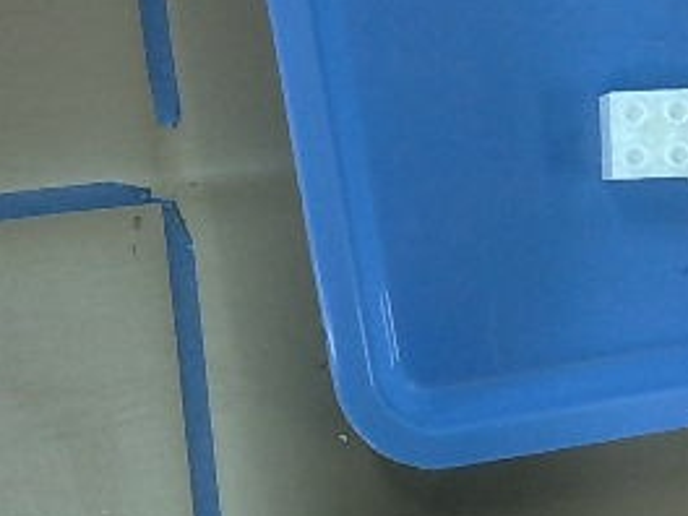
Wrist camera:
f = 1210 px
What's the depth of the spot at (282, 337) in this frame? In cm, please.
about 45.9 cm
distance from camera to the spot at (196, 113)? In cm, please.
about 45.5 cm
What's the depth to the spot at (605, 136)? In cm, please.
about 44.0 cm
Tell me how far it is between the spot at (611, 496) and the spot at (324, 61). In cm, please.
about 19.8 cm
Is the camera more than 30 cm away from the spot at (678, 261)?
yes
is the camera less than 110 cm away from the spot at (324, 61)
yes
